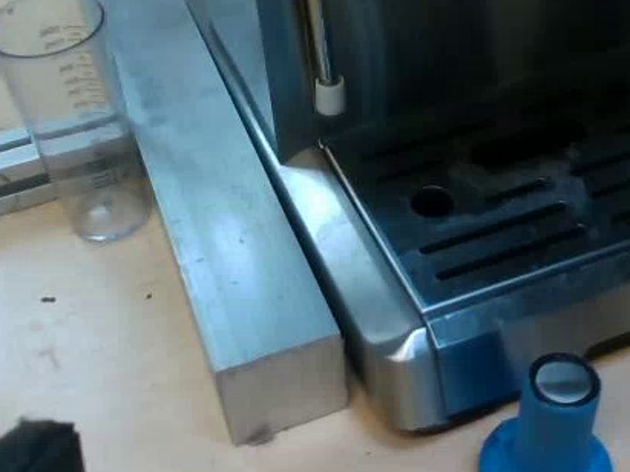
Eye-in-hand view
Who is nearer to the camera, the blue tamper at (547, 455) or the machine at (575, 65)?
blue tamper
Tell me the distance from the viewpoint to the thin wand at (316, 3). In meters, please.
0.374
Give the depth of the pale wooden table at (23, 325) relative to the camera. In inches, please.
17.4
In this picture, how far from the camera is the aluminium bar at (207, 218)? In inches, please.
16.1
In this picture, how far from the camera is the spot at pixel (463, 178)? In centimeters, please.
40.3
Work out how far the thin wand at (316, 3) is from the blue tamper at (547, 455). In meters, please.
0.195
